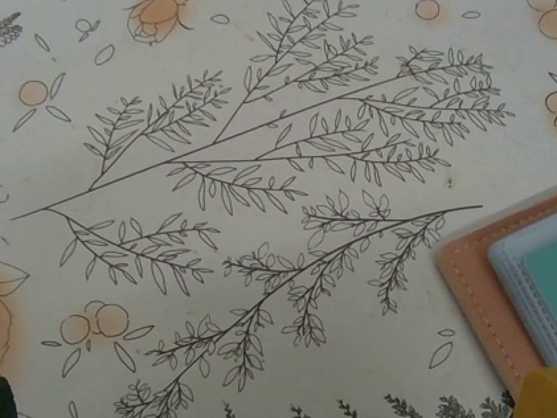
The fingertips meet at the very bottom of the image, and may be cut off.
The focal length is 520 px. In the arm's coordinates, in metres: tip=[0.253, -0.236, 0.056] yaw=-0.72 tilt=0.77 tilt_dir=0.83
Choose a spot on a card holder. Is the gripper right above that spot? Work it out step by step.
Card holder: pixel (479, 290)
Going straight down, the gripper lands at: (261, 391)
Gap right in the picture ≈ 0.063 m
Gap up in the picture ≈ 0.026 m
Picture right, in the arm's axes = (cos(yaw), sin(yaw)) = (cos(-0.72), sin(-0.72)) = (0.752, -0.659)
Picture up, in the arm's axes = (-sin(yaw), cos(yaw)) = (0.659, 0.752)
Move = gap right × picture right + gap up × picture up = 0.063 × (0.752, -0.659) + 0.026 × (0.659, 0.752) = (0.065, -0.022) m
New position = tip + move = (0.253, -0.236) + (0.065, -0.022) = (0.318, -0.258) m
Distance to move = √(0.065² + (-0.022)²) = 0.069 m
Lined up (within 0.02 m)? 0.069 ≥ 0.02, so no
